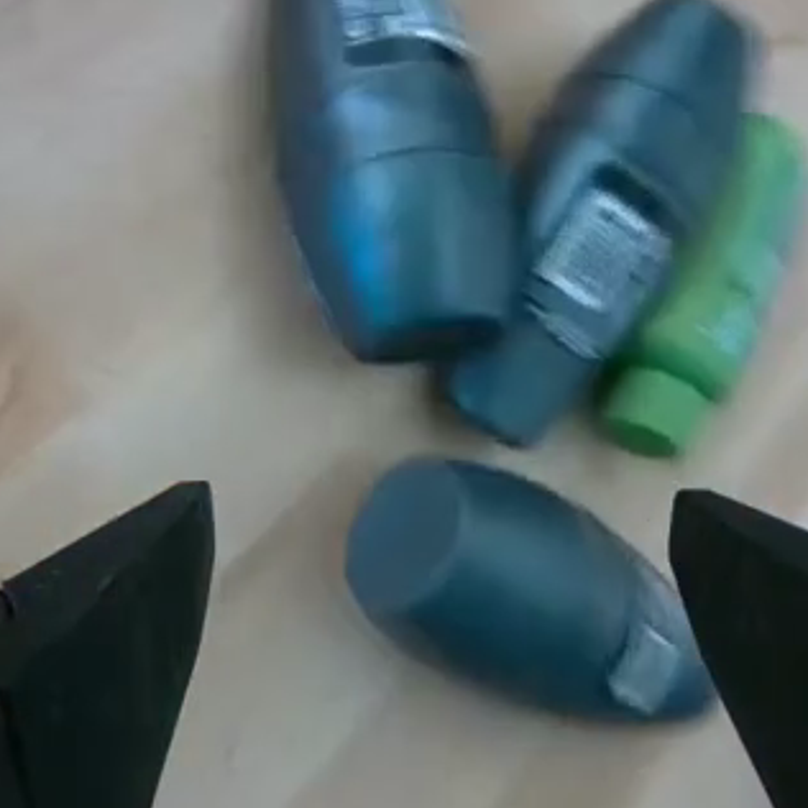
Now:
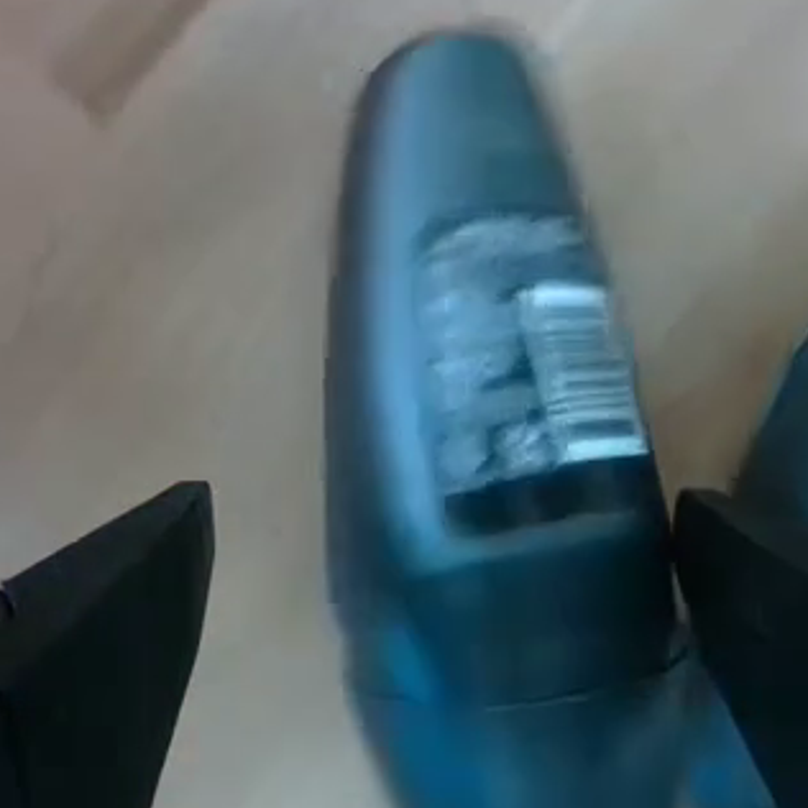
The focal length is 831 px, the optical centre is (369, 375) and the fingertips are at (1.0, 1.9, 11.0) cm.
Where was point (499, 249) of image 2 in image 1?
out of view
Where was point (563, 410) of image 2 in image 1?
[415, 16]
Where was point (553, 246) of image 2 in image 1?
out of view
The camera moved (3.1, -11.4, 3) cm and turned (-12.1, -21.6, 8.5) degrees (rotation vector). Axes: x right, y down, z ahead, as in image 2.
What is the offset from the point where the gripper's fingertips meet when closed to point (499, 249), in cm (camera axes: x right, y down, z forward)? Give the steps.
In image 1: out of view, so can't triangulate
Estimated depth ≈ 11.8 cm
Right of the camera = (x − centre x) × depth / focal length = (499 − 369) × 11.8 / 831 = 1.8 cm
Down from the camera = (y − centre y) × depth / focal length = (249 − 375) × 11.8 / 831 = -1.8 cm
From the fingertips = (right, down, depth) − fingertips = (1.8, -1.8, 11.8) − (1.0, 1.9, 11.0) = (0.8, -3.7, 0.8) cm
Between the fingers? no
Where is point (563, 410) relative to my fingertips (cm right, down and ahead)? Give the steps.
In image 1: (415, 16)
Lens distortion: small
With the camera's turn undone = (415, 16) rotated by (12.1, 21.6, -8.5) degrees = (698, -296)
Parallax in y = -296 − 410 = -706 px
Pixels from centre = -296 − 375 = -671 px
Depth = (focal length × move down − pixels from centre × move ahead) / parallax = (831 × (-11.4) − (-671) × 3) / (-706) = (-9473.4 − (-2013)) / (-706) = -7460.4 / (-706) = 10.6 cm
Right of the camera = (x − centre x) × depth / focal length = (563 − 369) × 10.6 / 831 = 2.5 cm
Down from the camera = (y − centre y) × depth / focal length = (410 − 375) × 10.6 / 831 = 0.4 cm
From the fingertips = (right, down, depth) − fingertips = (2.5, 0.4, 10.6) − (1.0, 1.9, 11.0) = (1.5, -1.5, -0.4) cm
Between the fingers? maybe
